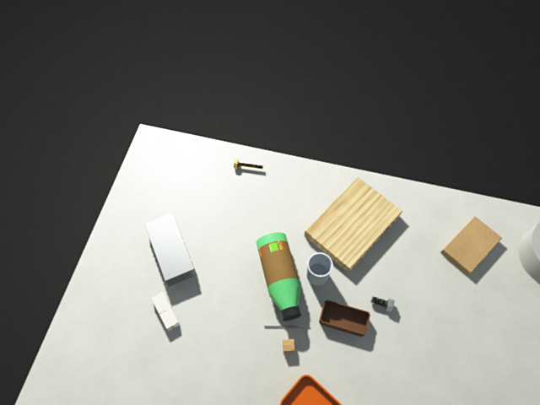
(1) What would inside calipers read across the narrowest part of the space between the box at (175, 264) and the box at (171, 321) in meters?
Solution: 0.014
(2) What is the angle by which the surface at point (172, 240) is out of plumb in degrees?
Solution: 90
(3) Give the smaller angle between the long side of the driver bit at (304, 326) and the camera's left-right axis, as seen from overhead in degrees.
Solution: 1
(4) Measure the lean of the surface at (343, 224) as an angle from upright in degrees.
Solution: 90
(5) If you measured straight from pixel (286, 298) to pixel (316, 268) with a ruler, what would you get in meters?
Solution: 0.087
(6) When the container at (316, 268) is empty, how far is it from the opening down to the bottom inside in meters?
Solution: 0.045
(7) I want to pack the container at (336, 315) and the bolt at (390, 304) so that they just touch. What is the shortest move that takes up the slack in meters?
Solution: 0.019
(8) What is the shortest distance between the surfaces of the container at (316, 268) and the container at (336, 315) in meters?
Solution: 0.030
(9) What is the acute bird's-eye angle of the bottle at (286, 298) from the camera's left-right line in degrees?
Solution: 76
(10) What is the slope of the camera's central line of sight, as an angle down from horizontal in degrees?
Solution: 63
